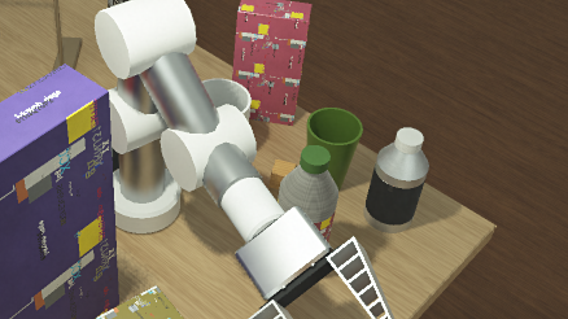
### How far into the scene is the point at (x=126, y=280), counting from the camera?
95cm

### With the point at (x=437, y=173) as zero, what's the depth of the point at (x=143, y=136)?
-111cm

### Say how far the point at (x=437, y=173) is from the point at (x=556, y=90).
49cm

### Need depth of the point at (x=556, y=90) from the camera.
228cm

